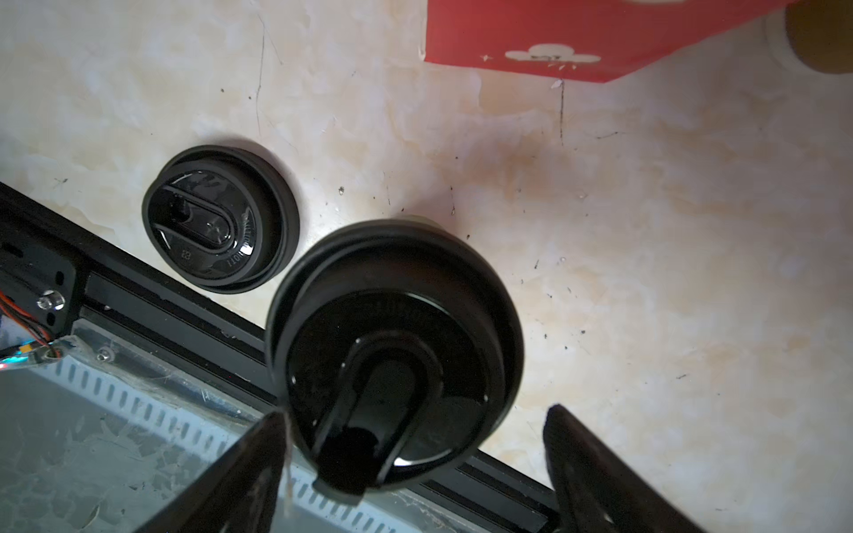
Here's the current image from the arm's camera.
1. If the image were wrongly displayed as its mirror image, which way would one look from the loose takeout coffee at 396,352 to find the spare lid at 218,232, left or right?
right
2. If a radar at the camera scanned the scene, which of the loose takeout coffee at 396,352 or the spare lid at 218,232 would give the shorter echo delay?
the loose takeout coffee
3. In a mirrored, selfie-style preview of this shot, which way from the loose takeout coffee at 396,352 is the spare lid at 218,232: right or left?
right
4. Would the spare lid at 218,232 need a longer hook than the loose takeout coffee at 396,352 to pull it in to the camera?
yes
